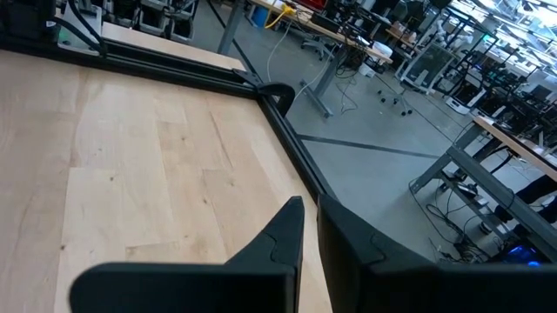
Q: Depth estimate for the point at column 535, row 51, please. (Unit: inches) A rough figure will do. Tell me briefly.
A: The point at column 535, row 51 is at a depth of 157 inches.
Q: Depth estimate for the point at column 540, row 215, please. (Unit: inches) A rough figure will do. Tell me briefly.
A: The point at column 540, row 215 is at a depth of 77 inches.
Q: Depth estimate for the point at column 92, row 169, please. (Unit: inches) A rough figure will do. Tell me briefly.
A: The point at column 92, row 169 is at a depth of 12 inches.
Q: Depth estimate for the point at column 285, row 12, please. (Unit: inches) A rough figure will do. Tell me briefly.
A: The point at column 285, row 12 is at a depth of 85 inches.
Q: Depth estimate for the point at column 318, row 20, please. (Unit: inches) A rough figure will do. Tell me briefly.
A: The point at column 318, row 20 is at a depth of 95 inches.
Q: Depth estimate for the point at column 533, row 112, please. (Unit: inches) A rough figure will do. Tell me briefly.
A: The point at column 533, row 112 is at a depth of 92 inches.
